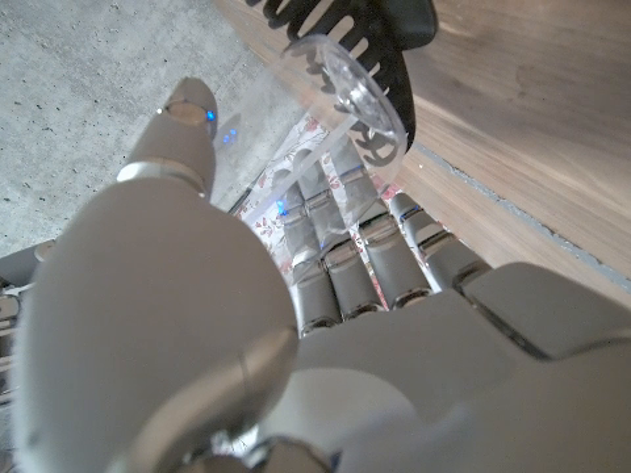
The depth at point (567, 226) is 0.177 meters.
The distance from the camera to point (193, 72) exceeds that to point (602, 210) by 0.554 meters.
The estimated depth of point (300, 227) from the camera is 0.130 meters.
The distance from the camera to point (606, 33) is 0.081 meters.
